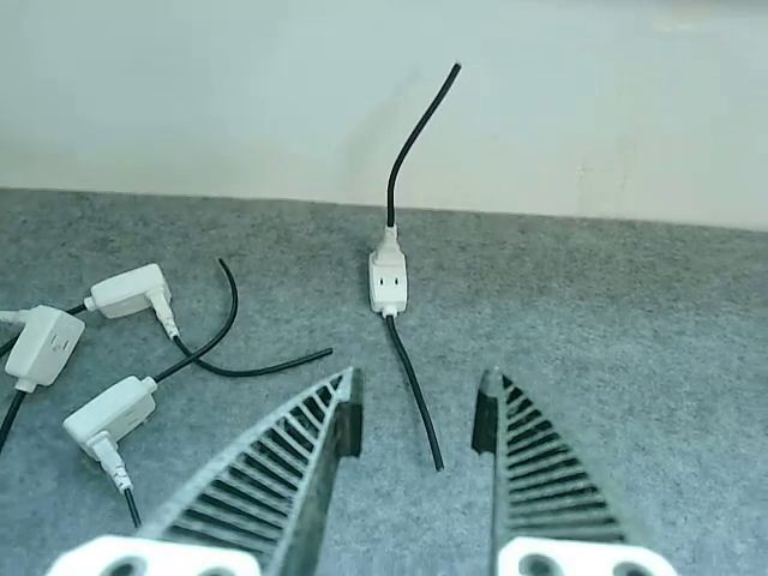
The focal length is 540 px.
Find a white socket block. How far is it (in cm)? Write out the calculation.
Position in the image: (124, 405)
Endpoints: (100, 394), (130, 430)
Apparent size = √((130 - 100)² + (430 - 394)²) = 47 px
Physical size ≈ 3.1 cm
Depth = focal length · physical size / apparent size = 540 · 3.1 / 47 = 35.6 cm
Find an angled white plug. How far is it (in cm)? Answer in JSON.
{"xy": [129, 293], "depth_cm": 42.5}
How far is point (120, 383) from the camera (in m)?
0.37
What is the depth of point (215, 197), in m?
0.53
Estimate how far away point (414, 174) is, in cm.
51.0
